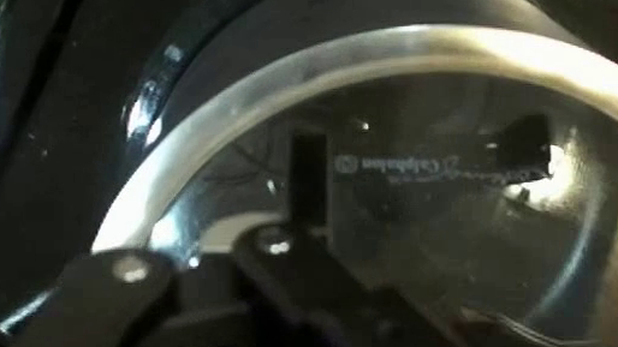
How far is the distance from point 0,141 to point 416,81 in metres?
0.19

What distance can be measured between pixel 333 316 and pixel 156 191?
115mm

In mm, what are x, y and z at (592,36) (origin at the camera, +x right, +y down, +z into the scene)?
(111, -54, 337)

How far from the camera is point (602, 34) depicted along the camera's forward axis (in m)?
0.34

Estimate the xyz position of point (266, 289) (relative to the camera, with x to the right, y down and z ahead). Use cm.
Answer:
(-0.5, 1.4, 11.3)

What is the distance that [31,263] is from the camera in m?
0.36

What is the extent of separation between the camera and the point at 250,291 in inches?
4.63

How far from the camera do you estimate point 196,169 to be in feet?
0.68

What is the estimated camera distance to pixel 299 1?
0.870 ft

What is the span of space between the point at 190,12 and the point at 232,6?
2.0 centimetres

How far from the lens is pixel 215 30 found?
0.31 metres

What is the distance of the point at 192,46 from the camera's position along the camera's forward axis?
12.48 inches

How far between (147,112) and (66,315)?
23.4 centimetres

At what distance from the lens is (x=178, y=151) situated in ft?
0.67

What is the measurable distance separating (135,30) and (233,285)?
0.736 feet

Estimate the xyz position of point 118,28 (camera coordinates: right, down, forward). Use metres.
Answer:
(-0.070, -0.054, 0.327)

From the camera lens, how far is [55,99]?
336 millimetres
